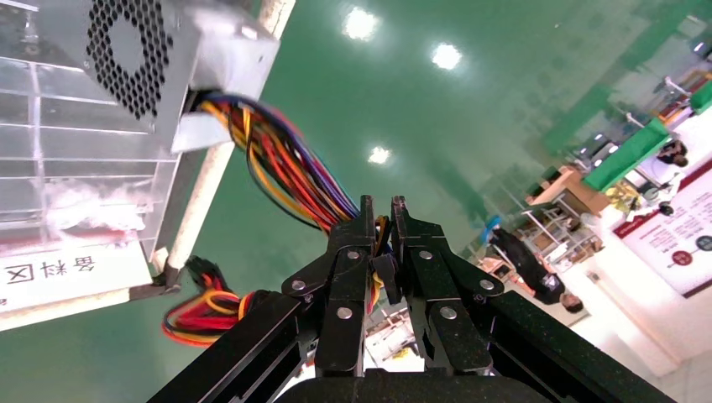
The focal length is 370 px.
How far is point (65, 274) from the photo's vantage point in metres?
0.445

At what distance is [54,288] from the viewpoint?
16.89 inches

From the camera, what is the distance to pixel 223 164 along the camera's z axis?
18.00 inches

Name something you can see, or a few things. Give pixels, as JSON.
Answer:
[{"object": "box", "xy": [125, 51]}]

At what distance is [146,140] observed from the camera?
0.444 metres

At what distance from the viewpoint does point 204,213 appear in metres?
0.510

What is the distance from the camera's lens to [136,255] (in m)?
0.511

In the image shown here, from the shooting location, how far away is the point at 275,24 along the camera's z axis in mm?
353

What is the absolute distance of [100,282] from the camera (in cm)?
46.3
